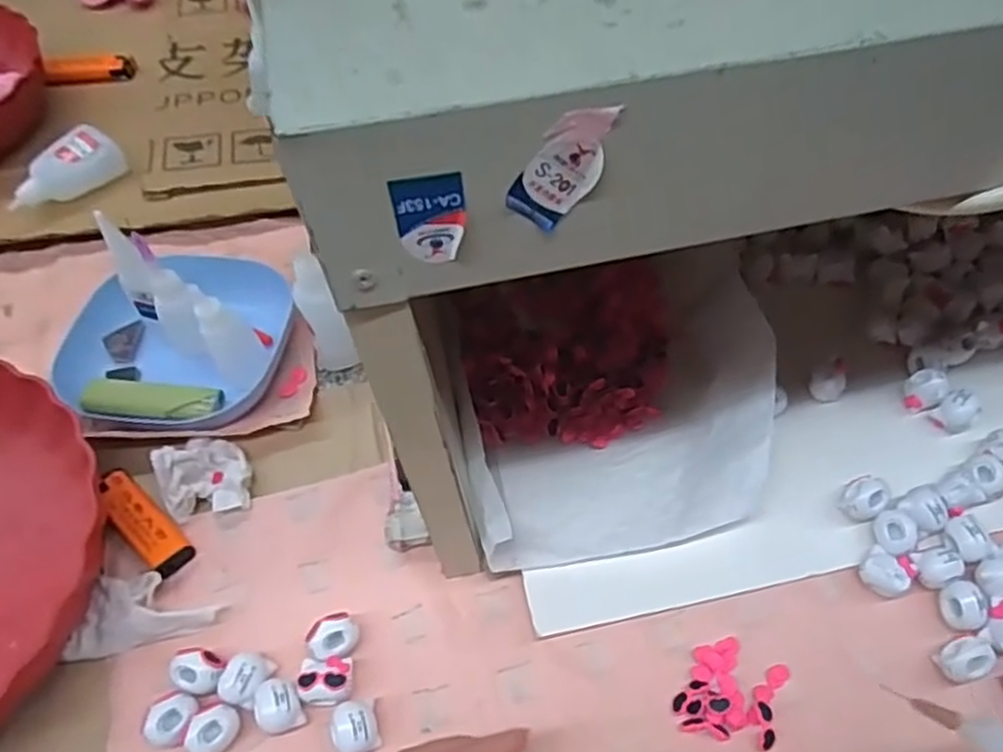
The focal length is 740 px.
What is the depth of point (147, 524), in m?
0.41
